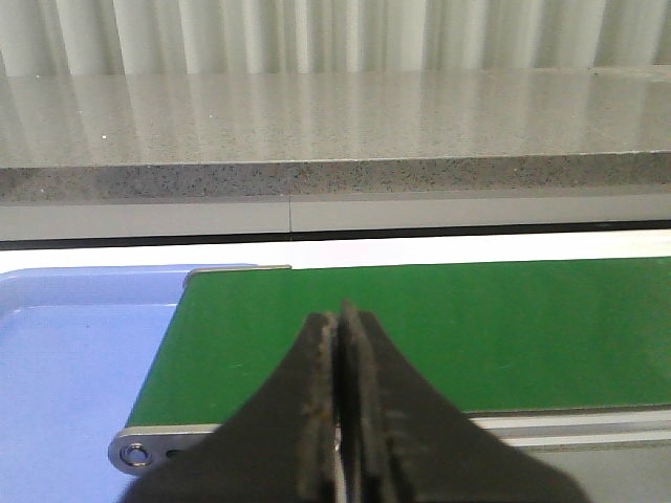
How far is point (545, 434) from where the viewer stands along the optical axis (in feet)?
0.837

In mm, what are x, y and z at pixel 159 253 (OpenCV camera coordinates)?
(-191, 27, 559)

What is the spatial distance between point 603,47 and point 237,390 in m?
1.072

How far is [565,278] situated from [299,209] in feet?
0.964

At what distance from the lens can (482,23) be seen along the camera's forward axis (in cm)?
101.8

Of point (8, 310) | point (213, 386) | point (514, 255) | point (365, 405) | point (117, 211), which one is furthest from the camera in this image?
point (117, 211)

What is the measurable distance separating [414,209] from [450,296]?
238 mm

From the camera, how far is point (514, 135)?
0.607 metres

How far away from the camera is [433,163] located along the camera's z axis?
540 millimetres

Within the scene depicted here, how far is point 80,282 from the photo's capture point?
457 mm

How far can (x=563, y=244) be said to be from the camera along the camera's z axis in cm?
54.1

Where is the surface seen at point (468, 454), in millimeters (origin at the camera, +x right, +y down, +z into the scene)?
(16, 27, 61)

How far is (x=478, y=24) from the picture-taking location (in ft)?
3.313

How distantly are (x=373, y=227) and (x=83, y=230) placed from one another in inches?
12.67

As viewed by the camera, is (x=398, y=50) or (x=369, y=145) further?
(x=398, y=50)

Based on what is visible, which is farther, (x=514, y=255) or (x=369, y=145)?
(x=369, y=145)

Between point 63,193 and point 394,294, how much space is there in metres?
0.389

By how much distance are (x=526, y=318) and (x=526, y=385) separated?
63 mm

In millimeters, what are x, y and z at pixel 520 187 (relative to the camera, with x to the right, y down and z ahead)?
(198, -44, 556)

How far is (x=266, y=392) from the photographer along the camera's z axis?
0.078m

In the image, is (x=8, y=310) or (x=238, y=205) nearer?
(x=8, y=310)

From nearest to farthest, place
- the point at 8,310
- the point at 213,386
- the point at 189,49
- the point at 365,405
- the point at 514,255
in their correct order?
1. the point at 365,405
2. the point at 213,386
3. the point at 8,310
4. the point at 514,255
5. the point at 189,49

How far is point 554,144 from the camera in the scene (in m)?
0.573
